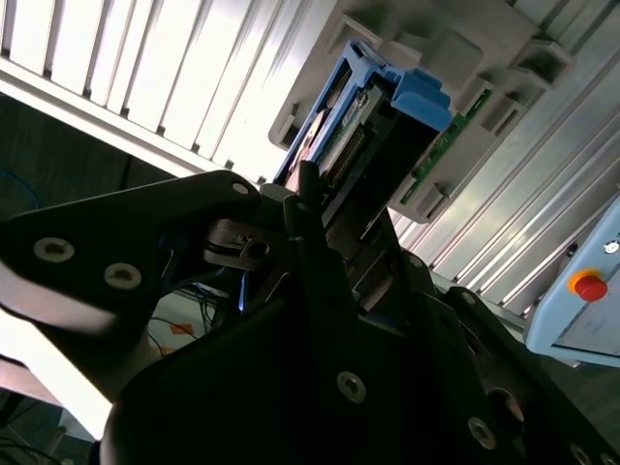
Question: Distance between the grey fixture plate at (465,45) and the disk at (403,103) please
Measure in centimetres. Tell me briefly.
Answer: Around 14.5cm, point to point.

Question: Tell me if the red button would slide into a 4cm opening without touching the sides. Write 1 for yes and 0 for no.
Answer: 1

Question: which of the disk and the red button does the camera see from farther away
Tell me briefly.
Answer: The more distant is the red button.

